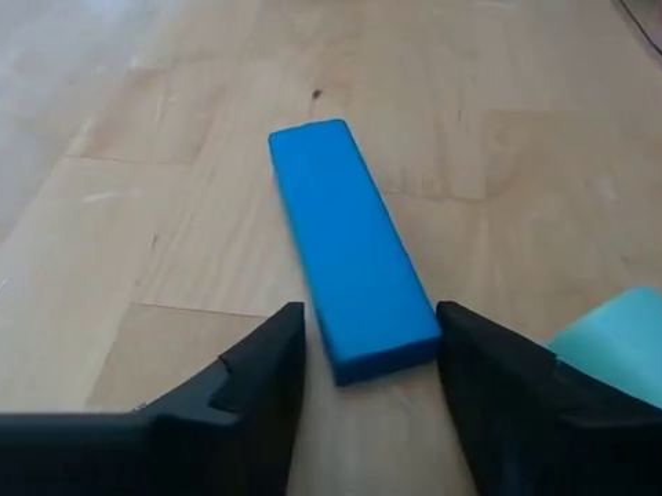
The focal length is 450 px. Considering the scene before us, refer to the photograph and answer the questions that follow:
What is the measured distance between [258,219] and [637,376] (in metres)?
0.099

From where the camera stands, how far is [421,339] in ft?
0.312

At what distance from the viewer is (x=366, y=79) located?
0.171 meters

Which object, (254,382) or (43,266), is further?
(43,266)

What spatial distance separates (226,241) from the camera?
0.421 feet

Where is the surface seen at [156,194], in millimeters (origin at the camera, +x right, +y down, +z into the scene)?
(-55, -17, 140)

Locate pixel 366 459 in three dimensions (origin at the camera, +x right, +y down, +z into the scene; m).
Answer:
(0.007, 0.045, 0.094)

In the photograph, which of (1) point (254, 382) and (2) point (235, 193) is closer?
(1) point (254, 382)

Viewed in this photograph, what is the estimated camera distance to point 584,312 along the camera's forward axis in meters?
0.113

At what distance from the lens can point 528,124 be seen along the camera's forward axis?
0.154 m

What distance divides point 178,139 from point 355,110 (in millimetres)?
63

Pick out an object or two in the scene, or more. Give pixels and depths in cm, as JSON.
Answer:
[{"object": "long blue bar", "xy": [350, 269], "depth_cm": 10.5}, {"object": "cyan block", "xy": [633, 343], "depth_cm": 9.0}]

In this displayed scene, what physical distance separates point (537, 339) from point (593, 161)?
0.069 metres

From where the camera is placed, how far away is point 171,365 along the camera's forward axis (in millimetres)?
107

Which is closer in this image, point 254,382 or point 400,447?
point 254,382

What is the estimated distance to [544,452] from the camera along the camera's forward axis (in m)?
0.061

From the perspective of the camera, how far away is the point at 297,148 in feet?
0.422

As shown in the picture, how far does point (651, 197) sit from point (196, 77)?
163 mm
